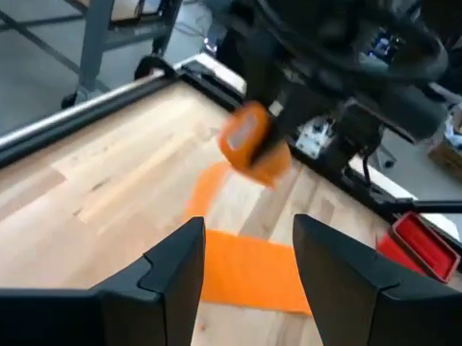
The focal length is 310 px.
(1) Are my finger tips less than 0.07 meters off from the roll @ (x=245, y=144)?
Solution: nope
